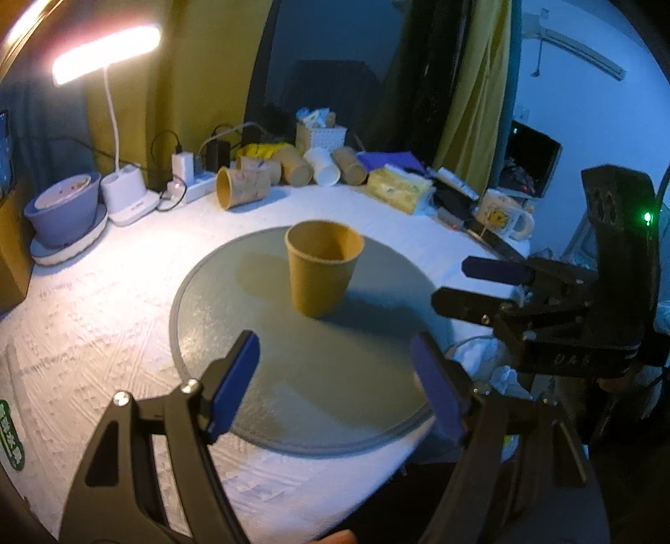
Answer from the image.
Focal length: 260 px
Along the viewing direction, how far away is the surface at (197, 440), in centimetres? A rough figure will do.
5 cm.
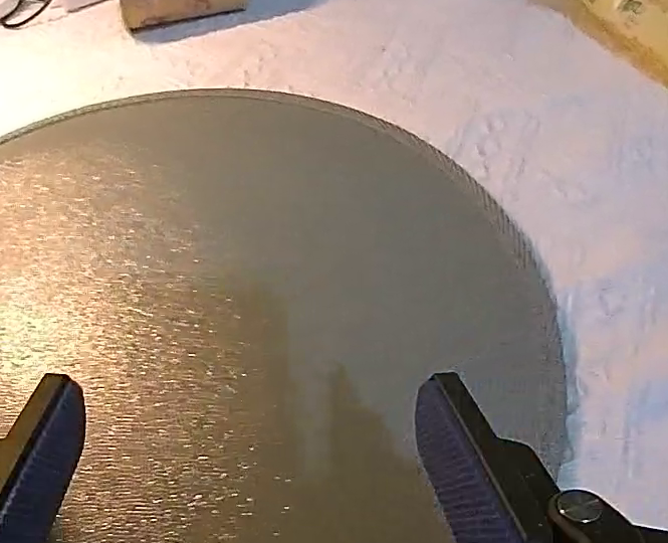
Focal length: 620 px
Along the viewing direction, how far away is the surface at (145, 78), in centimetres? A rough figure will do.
33 cm.
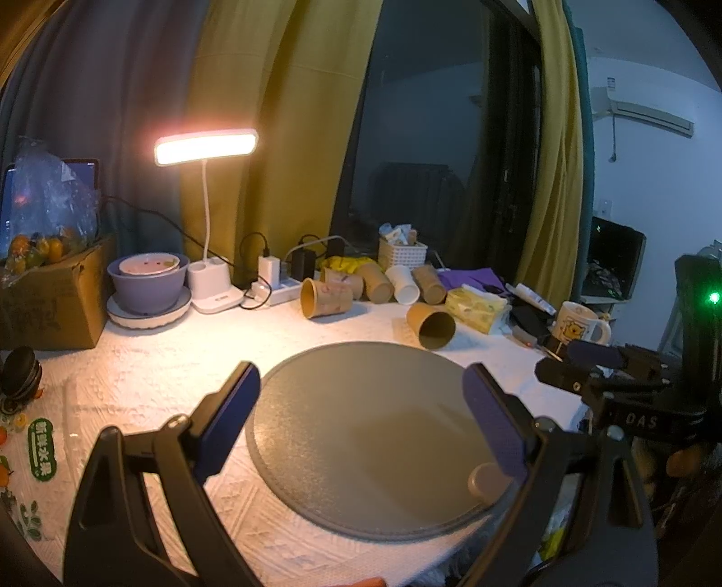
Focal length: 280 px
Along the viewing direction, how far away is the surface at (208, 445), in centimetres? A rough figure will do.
7 cm.
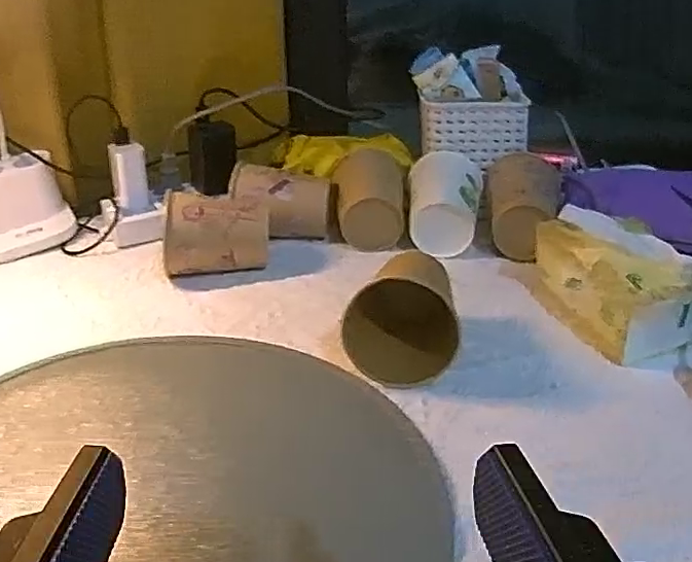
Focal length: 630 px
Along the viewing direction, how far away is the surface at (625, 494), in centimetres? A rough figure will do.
29 cm.
